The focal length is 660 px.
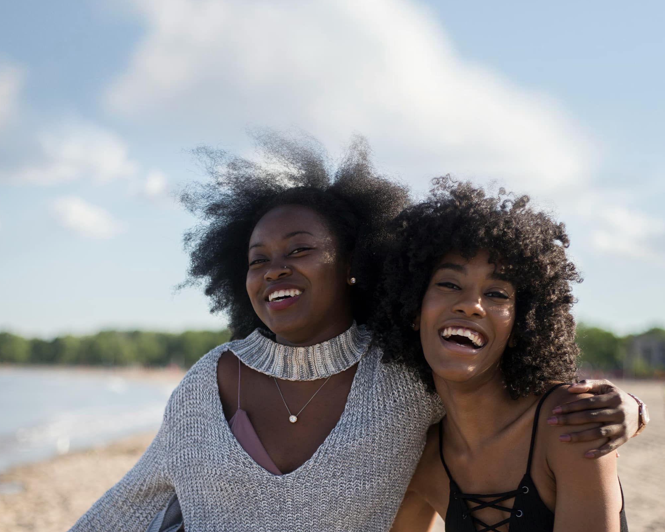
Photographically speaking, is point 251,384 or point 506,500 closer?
point 506,500

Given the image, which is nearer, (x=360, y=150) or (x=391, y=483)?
(x=391, y=483)

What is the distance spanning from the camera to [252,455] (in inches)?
114

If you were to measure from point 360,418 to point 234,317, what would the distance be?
1.33 m

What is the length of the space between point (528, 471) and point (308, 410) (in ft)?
3.31

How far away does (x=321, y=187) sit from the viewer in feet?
11.8

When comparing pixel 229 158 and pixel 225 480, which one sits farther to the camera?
pixel 229 158

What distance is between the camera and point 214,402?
121 inches

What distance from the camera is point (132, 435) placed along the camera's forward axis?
23241 millimetres

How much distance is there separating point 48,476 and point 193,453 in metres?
12.6

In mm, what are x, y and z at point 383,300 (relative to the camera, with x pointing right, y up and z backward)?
(225, -153, -2945)

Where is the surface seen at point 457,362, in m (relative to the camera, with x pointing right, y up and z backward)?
(0.47, -0.37, -2.49)

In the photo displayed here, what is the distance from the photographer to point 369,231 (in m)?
3.37

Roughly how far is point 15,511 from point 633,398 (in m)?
10.5

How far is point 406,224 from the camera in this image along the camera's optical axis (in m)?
2.89

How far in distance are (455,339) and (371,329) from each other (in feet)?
1.99

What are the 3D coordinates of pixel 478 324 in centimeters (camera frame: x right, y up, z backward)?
(55, -22, -250)

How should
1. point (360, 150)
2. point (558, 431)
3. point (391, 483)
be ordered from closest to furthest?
point (558, 431) → point (391, 483) → point (360, 150)

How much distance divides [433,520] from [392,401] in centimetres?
91

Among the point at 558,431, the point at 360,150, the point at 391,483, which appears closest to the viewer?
the point at 558,431

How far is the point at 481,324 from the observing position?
250cm

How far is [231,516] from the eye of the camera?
2851 millimetres

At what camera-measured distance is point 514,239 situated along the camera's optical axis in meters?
2.55
